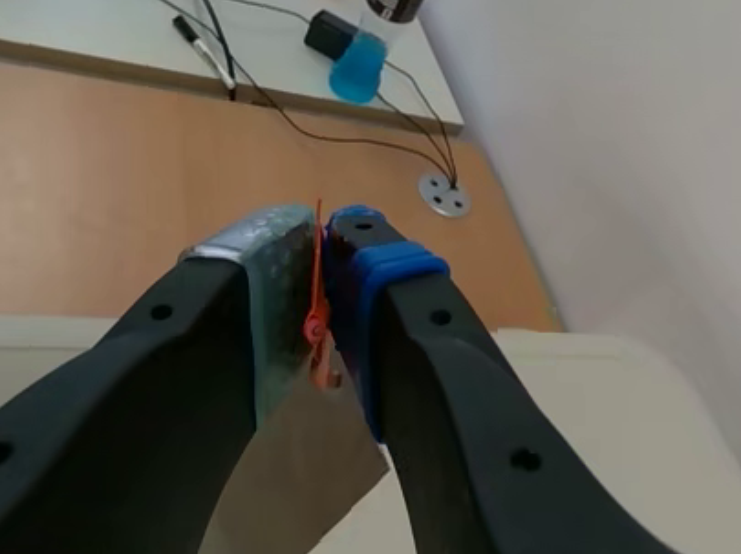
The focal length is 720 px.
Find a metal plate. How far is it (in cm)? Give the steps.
Location: (447, 200)
Edges: (420, 183), (469, 208)
Size in pixels = √((469 − 420)² + (208 − 183)²) = 55 px
Physical size ≈ 7.0 cm
Distance = focal length × physical size / size in pixels = 720 × 7.0 / 55 = 91.6 cm
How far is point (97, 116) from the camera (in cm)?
75.8
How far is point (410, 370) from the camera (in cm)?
8.7
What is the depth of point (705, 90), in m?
0.698
